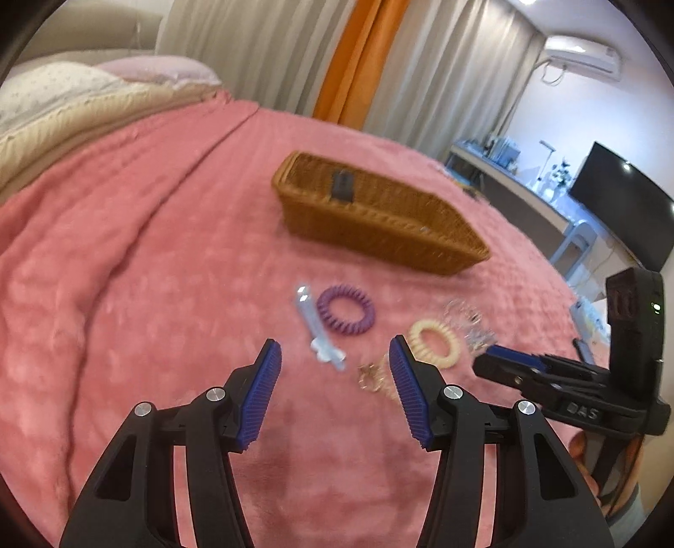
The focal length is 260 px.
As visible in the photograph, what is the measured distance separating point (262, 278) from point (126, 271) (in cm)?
12.8

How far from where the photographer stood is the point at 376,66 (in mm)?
1486

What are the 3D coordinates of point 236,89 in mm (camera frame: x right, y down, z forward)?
(-746, -1406, 1434)

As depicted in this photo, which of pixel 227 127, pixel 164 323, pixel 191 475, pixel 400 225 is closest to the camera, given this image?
pixel 191 475

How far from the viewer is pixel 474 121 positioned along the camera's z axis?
1.844m

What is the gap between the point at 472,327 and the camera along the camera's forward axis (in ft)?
0.880

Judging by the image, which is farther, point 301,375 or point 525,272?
point 525,272

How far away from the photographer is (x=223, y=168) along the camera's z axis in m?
0.379

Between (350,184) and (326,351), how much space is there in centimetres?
17.9

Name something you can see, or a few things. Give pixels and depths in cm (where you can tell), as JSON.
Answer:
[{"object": "wicker basket", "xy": [379, 219], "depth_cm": 25.6}, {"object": "purple coil ring", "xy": [346, 310]}, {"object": "blue hair clip", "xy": [316, 329], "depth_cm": 20.2}, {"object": "gold bracelet", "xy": [373, 377]}, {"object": "black watch", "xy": [342, 186], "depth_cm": 26.9}, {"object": "monitor", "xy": [619, 211]}]

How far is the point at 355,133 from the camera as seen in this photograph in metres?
1.229

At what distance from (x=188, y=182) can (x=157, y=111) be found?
430 millimetres

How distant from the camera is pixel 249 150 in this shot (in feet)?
1.619

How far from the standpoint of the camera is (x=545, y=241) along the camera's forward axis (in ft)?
4.328

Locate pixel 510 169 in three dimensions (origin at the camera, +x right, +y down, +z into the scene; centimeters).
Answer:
(158.7, -100.8, 182.7)

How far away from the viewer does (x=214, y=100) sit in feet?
2.780

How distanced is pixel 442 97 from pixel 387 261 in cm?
224.4
